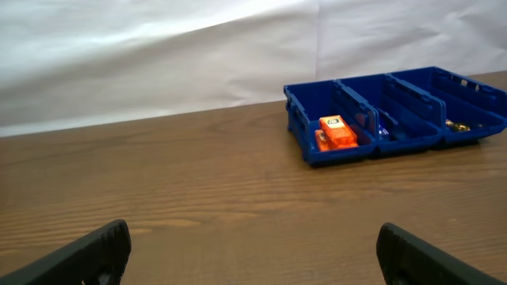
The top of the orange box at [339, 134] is 5 cm above the work surface.
